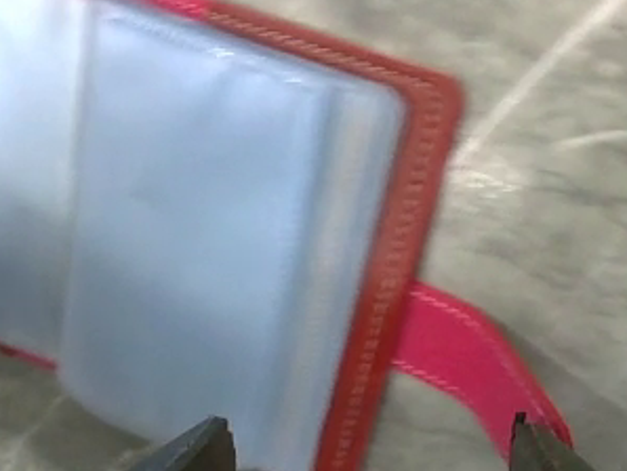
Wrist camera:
depth of the spot at pixel (11, 444) (centimetres) = 25.4
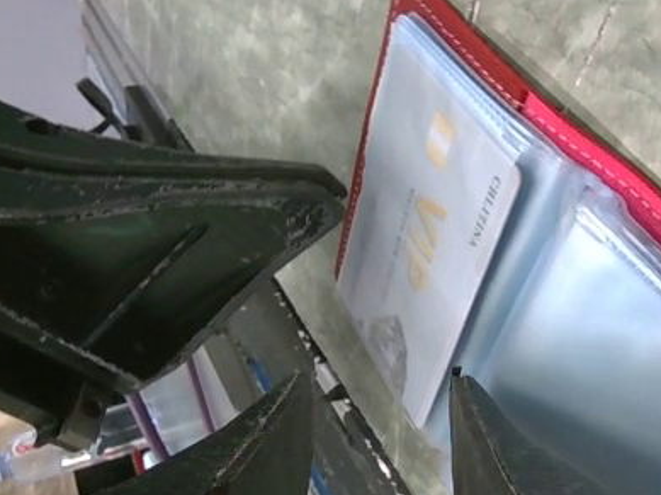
depth of the spot at pixel (48, 89) (centimetres) = 66.9
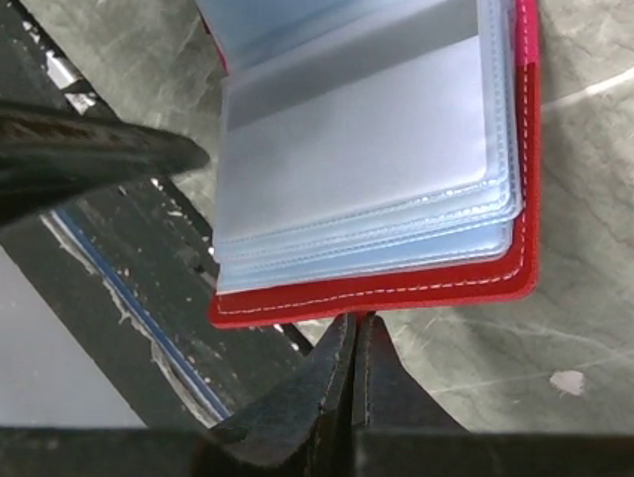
depth of the spot at pixel (162, 248) (centimetres) = 25.3
